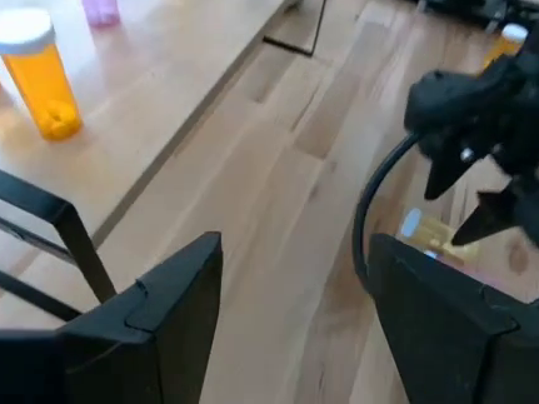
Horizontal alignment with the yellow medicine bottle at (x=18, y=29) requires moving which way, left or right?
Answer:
left
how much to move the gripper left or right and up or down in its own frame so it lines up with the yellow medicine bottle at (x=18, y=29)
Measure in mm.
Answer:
left: 116 millimeters, up: 58 millimeters
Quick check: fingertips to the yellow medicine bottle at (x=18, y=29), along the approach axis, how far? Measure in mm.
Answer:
about 86 millimeters
